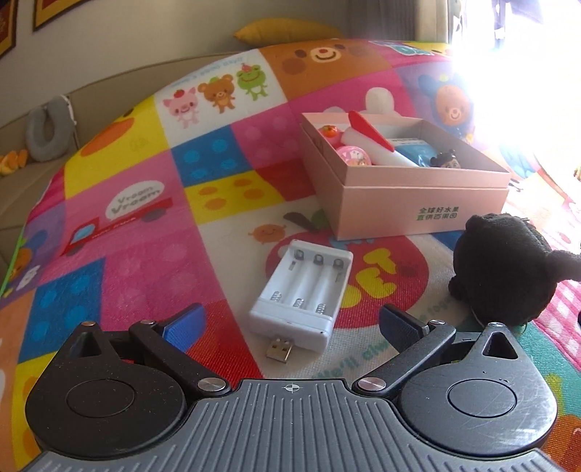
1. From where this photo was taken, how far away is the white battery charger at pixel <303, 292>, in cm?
It's roughly 17.5 cm from the lens.
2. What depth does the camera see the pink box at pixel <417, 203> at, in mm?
About 216 mm from the camera.
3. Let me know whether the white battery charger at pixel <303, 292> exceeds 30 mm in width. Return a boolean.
True
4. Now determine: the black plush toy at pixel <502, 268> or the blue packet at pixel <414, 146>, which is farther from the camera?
My answer is the blue packet.
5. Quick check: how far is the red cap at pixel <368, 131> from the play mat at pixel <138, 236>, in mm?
I'd say 275 mm.
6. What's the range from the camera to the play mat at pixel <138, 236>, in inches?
It's roughly 9.5 in from the lens.
